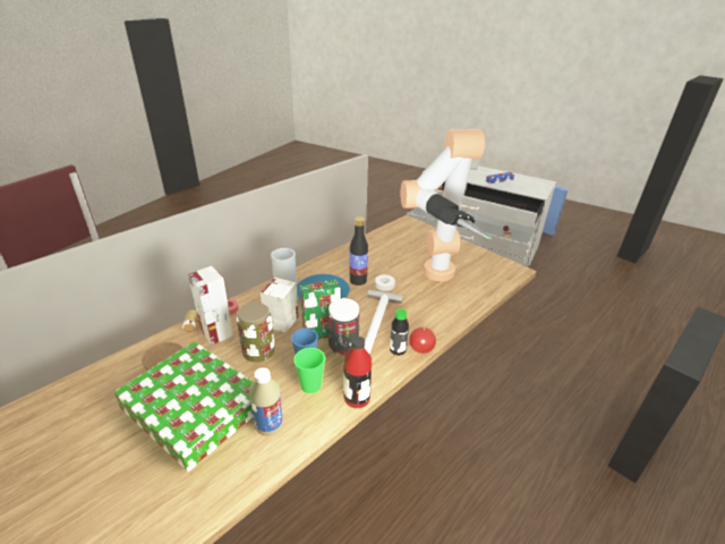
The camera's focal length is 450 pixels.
Q1. Is distance camera to the cup at pixel (x=309, y=376) smaller than 0.5 meters? Answer yes or no.
A1. no

Q2. Find the depth of the bottle at pixel (x=358, y=254). Use a full sentence.
A2. The bottle at pixel (x=358, y=254) is at a depth of 1.421 meters.

Q3. Which would the camera see as farther away: the surface at (x=233, y=220) or the jar at pixel (x=342, y=325)? Use a full sentence.
A3. Looking at the surface at (x=233, y=220) and the jar at pixel (x=342, y=325), the one further back is the surface at (x=233, y=220).

Q4. How far off is the surface at (x=128, y=414) from whoever took this picture? Use a full sentence.
A4. The range from the camera to the surface at (x=128, y=414) is 1.028 meters.

Q5. Does the surface at (x=699, y=515) lie farther from the camera than the surface at (x=179, y=360)? Answer yes or no.
A5. yes

